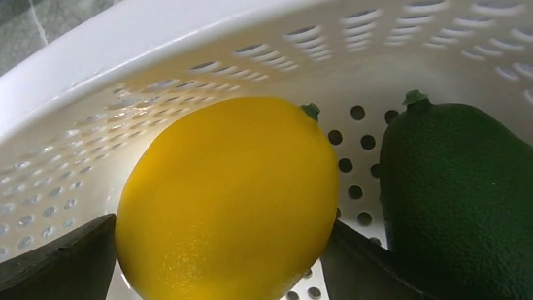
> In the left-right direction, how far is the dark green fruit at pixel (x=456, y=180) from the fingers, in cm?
Right 6.5 cm.
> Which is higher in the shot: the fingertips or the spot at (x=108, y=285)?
The fingertips.
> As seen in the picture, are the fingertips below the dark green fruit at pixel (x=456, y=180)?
Yes.
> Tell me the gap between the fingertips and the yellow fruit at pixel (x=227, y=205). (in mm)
42 mm.
